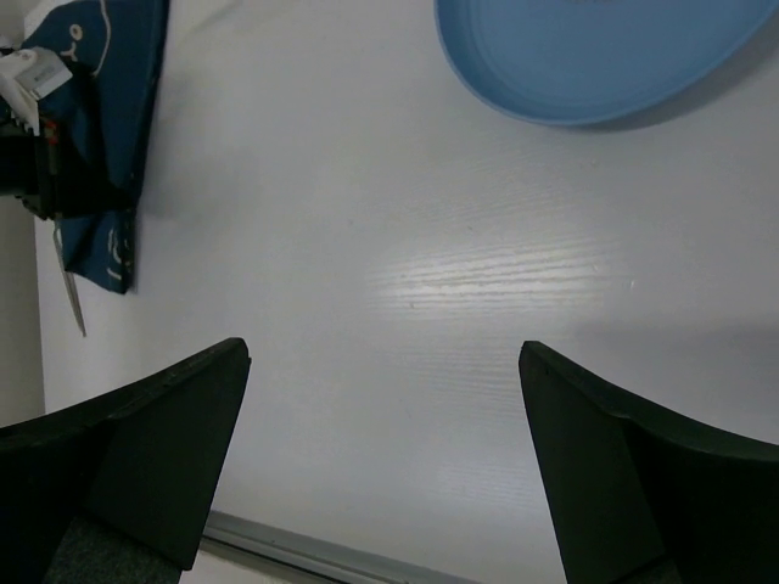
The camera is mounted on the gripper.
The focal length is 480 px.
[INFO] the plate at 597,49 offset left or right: 0.119m to the right
